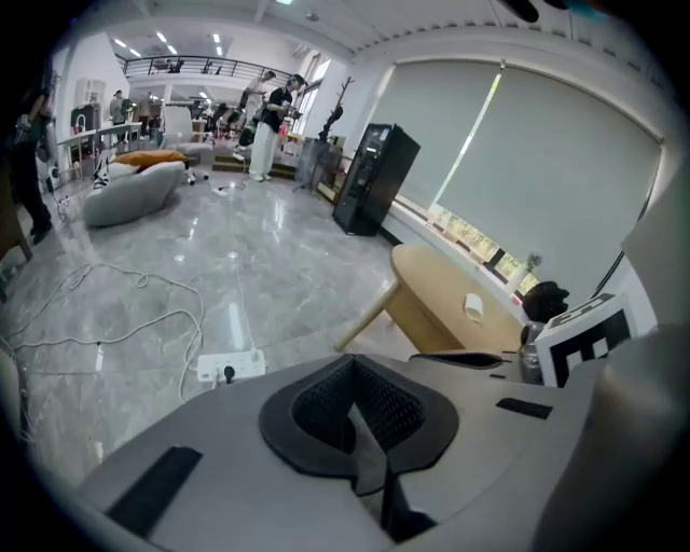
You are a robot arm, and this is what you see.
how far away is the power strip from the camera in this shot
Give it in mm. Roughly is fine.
I'd say 396 millimeters.
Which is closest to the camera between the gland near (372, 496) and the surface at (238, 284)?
I don't see any gland in this image.
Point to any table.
(426, 298)
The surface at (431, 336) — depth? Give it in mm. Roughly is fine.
That's 332 millimeters.
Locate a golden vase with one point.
This image doesn't seem to have a golden vase in it.
